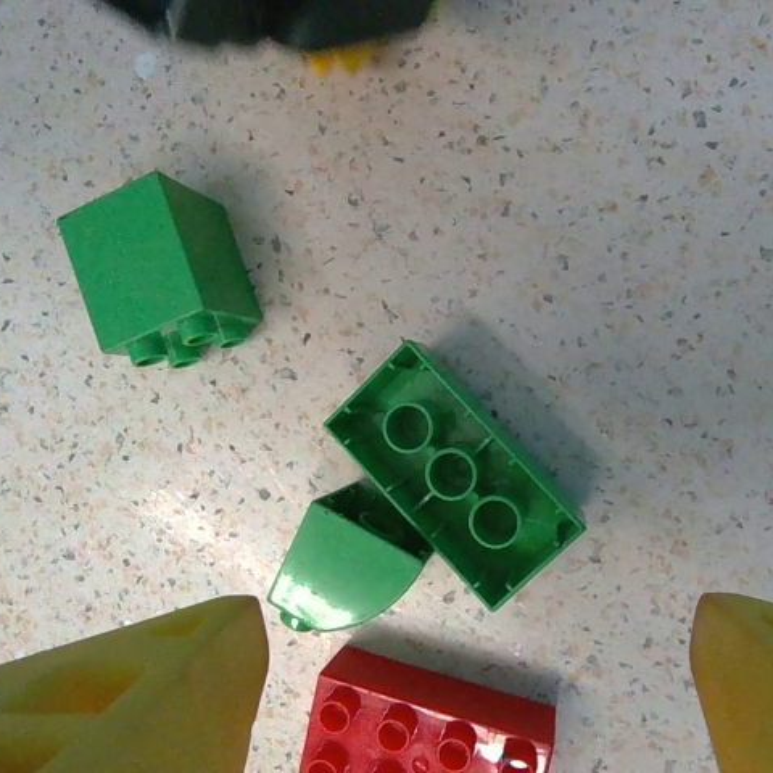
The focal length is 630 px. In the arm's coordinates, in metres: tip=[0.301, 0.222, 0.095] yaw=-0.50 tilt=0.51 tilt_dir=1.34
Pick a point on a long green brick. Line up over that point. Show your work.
Long green brick: pixel (454, 477)
Where the gripper would land: (514, 540)
Error right in the picture ≈ -0.016 m
Error up in the picture ≈ 0.015 m
Picture right, in the arm's axes = (cos(yaw), sin(yaw)) = (cos(-0.50), sin(-0.50)) = (0.878, -0.479)
Picture up, in the arm's axes = (-sin(yaw), cos(yaw)) = (0.479, 0.878)
Move = error right × picture right + error up × picture up = -0.016 × (0.878, -0.479) + 0.015 × (0.479, 0.878) = (-0.007, 0.021) m
Goal = tip + move = (0.301, 0.222) + (-0.007, 0.021) = (0.294, 0.243) m
Distance to move = √((-0.007)² + 0.021²) = 0.022 m
Already lined up (within 0.02 m)? 0.022 ≥ 0.02, so no
